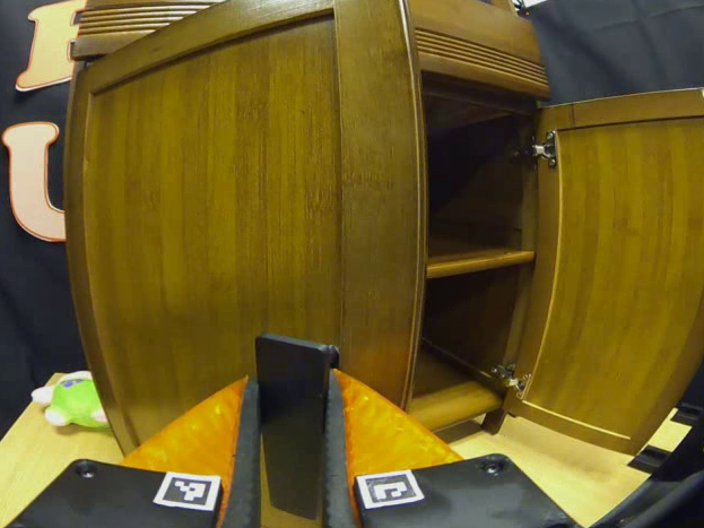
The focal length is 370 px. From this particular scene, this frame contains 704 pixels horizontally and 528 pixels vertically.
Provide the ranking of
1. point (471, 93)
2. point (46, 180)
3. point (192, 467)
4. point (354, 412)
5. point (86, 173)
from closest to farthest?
point (192, 467) < point (354, 412) < point (86, 173) < point (471, 93) < point (46, 180)

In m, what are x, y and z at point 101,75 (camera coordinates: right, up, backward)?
(-0.192, 0.164, -0.194)

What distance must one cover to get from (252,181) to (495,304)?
1.632 feet

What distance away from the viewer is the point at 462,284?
63.7 cm

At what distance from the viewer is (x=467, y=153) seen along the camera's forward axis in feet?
1.842

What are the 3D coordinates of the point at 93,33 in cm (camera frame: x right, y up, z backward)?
(-21.0, 21.6, -18.3)

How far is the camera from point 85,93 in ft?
0.668

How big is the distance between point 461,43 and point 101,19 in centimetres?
37.9

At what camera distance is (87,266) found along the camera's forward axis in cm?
24.1

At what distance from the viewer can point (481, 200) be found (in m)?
0.547

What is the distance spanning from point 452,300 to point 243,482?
2.103 ft

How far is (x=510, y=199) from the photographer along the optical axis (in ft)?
1.598

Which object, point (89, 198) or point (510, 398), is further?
point (510, 398)

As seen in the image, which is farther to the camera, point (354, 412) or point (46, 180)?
point (46, 180)

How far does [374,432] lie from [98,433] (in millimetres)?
692

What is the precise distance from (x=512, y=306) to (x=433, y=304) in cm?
23.5

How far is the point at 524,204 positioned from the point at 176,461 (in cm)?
50.4

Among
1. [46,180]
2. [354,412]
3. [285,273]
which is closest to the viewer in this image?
[354,412]

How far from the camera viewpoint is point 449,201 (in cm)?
63.0

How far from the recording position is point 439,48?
31.9cm

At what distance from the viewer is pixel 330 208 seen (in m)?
0.156

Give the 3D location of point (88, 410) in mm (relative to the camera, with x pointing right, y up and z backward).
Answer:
(-444, -327, -474)

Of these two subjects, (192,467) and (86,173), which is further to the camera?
(86,173)
